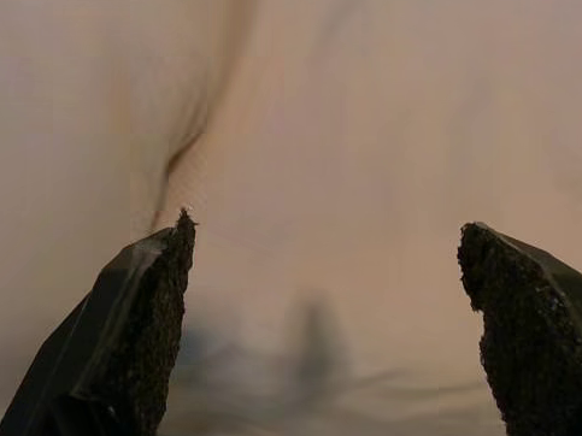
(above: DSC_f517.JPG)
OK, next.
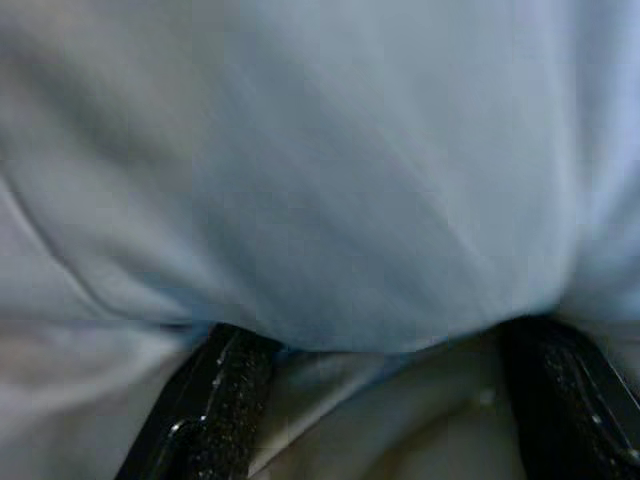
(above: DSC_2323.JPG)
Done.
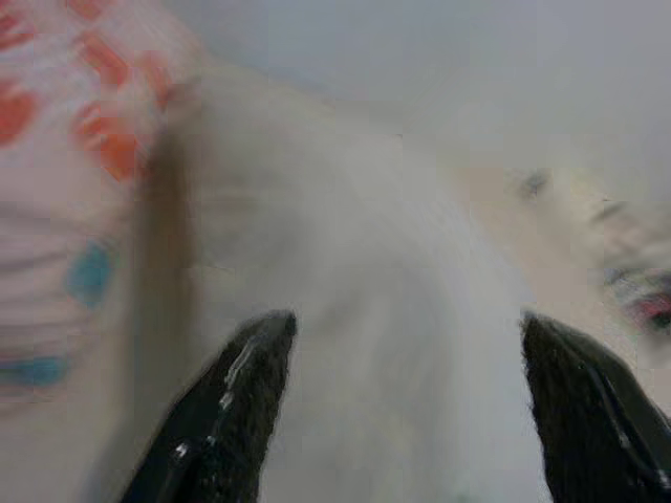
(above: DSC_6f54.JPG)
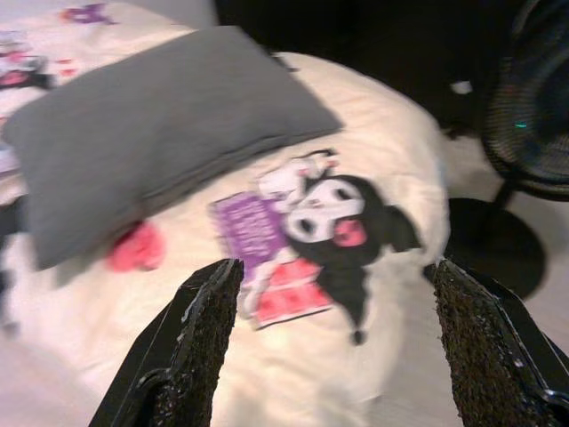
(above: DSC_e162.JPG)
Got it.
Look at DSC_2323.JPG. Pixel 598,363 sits 7 cm from the camera.
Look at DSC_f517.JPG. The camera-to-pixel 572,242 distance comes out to 26 cm.
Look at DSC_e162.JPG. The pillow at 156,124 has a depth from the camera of 41 cm.
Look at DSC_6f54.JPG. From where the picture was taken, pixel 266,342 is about 9 cm away.
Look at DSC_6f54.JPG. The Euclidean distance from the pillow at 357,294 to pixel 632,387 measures 18 cm.
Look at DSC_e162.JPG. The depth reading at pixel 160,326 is 8 cm.
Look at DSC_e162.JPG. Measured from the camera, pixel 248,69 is 50 cm away.
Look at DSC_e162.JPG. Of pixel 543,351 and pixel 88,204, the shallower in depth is pixel 543,351.
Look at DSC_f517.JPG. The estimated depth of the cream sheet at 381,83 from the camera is 30 cm.
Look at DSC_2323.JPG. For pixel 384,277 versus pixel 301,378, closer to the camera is pixel 384,277.
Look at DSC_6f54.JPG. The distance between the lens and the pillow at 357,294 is 25 cm.
